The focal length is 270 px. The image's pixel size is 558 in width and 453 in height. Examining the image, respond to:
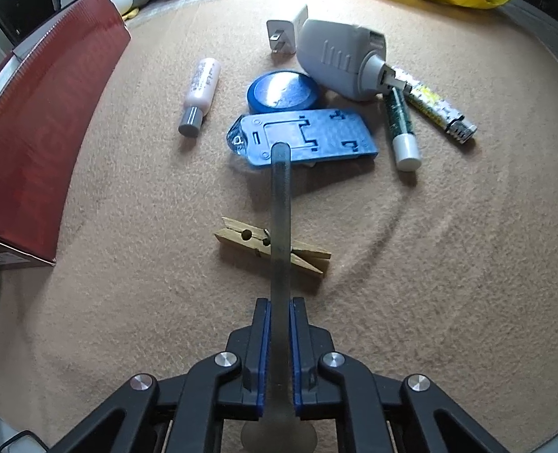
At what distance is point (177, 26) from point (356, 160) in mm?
293

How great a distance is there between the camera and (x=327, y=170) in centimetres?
16.0

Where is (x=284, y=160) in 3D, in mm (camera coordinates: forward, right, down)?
(140, 3, -34)

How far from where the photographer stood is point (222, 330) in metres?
0.133

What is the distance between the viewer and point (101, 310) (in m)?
0.143

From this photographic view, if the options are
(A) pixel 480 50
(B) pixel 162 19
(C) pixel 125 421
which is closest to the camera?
(C) pixel 125 421

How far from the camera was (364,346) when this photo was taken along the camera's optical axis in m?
0.123

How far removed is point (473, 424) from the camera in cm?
4.1

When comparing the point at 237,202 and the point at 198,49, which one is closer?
the point at 237,202

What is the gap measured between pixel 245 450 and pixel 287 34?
0.290m

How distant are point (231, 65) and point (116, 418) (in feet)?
0.820

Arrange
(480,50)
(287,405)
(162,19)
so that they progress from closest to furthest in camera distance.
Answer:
1. (287,405)
2. (480,50)
3. (162,19)

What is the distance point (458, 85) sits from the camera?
0.180 meters

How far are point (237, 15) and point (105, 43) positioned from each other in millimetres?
158

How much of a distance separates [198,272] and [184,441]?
109mm

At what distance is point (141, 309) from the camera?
0.464 feet

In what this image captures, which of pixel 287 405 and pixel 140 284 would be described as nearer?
pixel 287 405

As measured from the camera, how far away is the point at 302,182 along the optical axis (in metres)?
0.159

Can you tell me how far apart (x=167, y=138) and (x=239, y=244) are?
109mm

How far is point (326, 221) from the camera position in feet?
0.488

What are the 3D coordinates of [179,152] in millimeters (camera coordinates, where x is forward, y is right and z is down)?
(178, -69, -52)

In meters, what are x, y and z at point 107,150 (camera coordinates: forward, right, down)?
(0.191, -0.143, -0.065)

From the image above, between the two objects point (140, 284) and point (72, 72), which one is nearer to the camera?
point (140, 284)
